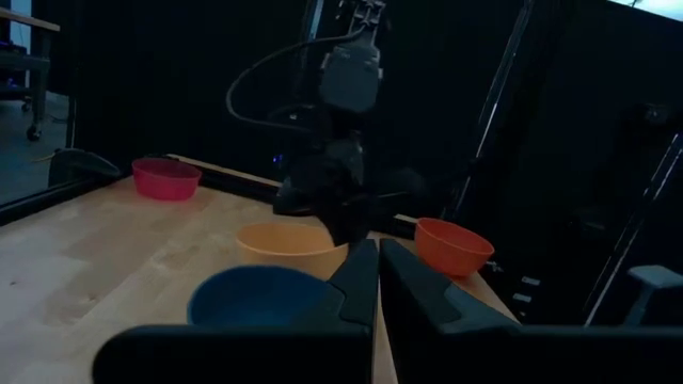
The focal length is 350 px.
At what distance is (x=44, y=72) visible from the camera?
282.6cm

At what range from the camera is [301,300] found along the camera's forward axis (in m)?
0.321

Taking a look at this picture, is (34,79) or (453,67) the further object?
(34,79)

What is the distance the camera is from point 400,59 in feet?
4.577

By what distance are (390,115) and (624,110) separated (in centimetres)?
78.3

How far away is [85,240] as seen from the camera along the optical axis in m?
0.433

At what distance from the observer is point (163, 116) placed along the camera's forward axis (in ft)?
4.190

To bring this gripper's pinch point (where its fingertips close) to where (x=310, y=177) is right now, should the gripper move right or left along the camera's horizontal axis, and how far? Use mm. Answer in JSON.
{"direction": "left", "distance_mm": 46}

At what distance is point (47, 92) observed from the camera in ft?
9.851

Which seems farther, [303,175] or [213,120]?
[213,120]

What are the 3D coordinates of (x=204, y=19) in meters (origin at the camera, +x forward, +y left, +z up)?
(1.199, 0.489, 0.615)

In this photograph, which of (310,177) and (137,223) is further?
(137,223)

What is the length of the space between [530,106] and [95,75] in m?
1.478

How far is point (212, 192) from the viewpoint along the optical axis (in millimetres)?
717

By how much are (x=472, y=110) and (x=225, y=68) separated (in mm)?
1007

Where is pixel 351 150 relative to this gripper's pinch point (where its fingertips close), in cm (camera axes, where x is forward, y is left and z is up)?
(28.2, 0.2, 6.9)

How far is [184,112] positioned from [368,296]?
1386 millimetres

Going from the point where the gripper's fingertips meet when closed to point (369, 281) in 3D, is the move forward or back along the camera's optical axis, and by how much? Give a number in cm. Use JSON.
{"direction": "back", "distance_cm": 3.5}

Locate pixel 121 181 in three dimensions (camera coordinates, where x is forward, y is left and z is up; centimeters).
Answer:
(63.1, 41.1, 2.5)

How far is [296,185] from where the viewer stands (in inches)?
14.53

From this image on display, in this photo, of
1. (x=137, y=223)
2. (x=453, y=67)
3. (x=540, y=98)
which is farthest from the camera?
(x=453, y=67)

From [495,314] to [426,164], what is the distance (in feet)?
4.938

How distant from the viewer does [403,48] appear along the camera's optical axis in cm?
138.6

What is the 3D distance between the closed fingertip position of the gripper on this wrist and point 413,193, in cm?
28.0

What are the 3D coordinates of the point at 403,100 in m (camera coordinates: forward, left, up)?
(1.438, -0.249, 0.394)

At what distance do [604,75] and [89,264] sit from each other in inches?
51.29

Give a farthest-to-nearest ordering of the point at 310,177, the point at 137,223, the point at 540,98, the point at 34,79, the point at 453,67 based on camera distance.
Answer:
the point at 34,79 → the point at 453,67 → the point at 540,98 → the point at 137,223 → the point at 310,177
